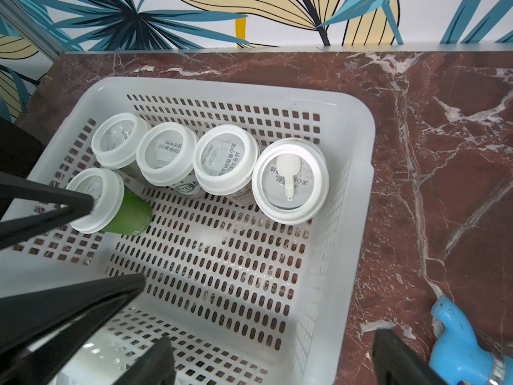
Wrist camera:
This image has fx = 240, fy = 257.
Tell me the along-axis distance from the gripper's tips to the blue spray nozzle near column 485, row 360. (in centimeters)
The blue spray nozzle near column 485, row 360: 5.7 centimeters.
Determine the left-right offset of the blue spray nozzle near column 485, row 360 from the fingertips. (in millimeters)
About 166 millimeters right, I think.
